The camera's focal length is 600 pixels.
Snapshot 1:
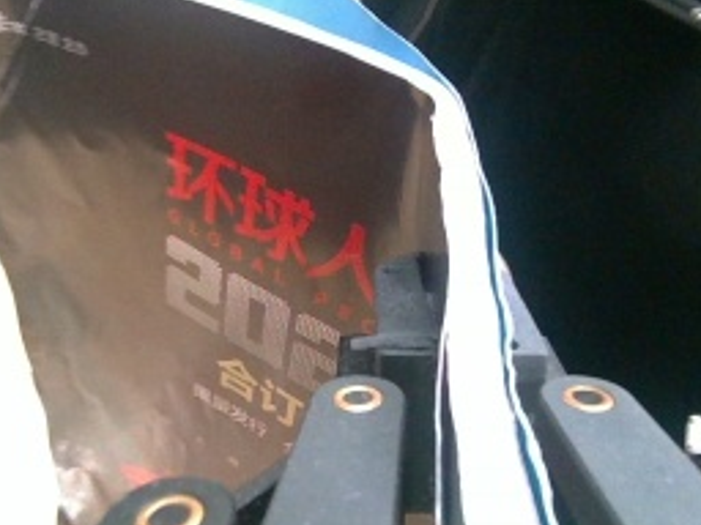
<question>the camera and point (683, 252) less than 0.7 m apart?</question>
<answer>No</answer>
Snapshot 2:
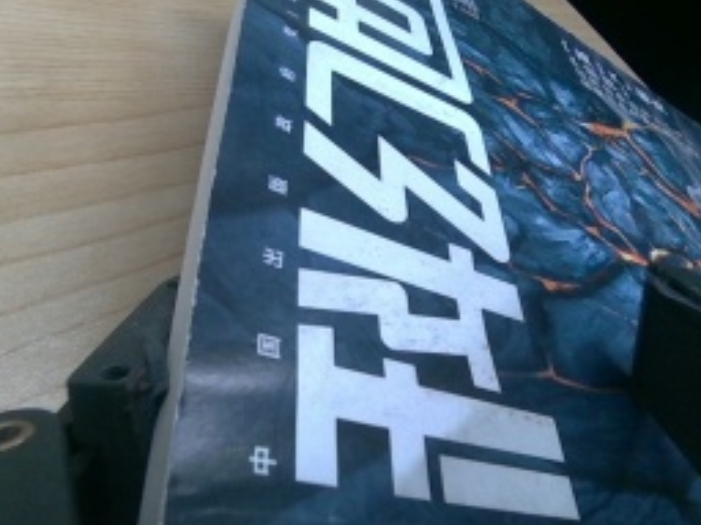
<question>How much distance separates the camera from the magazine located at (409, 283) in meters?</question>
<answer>Maybe 0.08 m.</answer>
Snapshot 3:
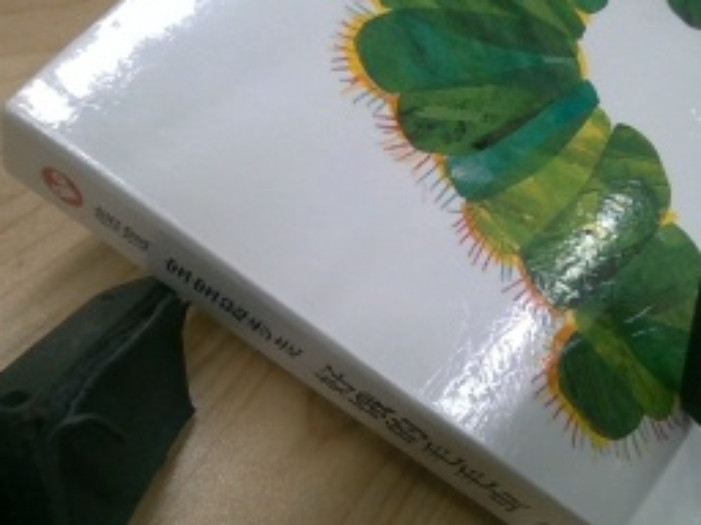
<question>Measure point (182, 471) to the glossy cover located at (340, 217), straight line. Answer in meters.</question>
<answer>Around 0.05 m, point to point.</answer>
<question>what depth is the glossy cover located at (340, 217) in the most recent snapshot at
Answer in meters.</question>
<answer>Roughly 0.08 m.</answer>
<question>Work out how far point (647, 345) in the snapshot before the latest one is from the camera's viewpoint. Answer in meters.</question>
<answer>It's 0.09 m away.</answer>
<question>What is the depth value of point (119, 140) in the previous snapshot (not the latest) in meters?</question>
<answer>Its depth is about 0.14 m.</answer>
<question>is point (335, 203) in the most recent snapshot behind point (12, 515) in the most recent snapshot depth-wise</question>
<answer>Yes</answer>
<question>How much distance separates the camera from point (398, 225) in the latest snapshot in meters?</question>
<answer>It's roughly 0.09 m from the lens.</answer>
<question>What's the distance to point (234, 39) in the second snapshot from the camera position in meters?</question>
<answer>Maybe 0.09 m.</answer>
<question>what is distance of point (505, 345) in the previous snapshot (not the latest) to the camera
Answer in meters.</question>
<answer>Somewhere near 0.08 m.</answer>
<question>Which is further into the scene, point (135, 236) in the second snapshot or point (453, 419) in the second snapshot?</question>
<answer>Point (135, 236) in the second snapshot sits farther back.</answer>
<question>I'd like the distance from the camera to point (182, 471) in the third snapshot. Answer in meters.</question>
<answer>0.10 m, roughly.</answer>
